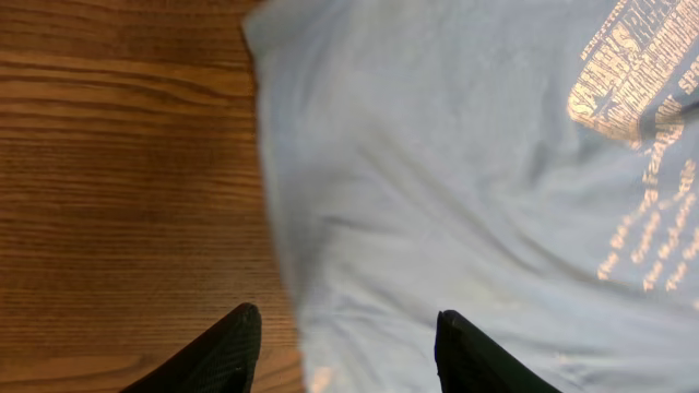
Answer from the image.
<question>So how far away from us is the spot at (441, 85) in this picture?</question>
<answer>Looks like 18.3 centimetres.</answer>
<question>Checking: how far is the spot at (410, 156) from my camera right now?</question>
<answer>I'd estimate 19.2 centimetres.</answer>
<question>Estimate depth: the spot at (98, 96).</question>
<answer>16.1 centimetres, roughly.</answer>
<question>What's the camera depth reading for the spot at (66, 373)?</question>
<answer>Roughly 20.2 centimetres.</answer>
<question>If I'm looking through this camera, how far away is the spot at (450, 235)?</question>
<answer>I'd estimate 21.1 centimetres.</answer>
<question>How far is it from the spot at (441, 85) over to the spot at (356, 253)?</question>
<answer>About 10.3 centimetres apart.</answer>
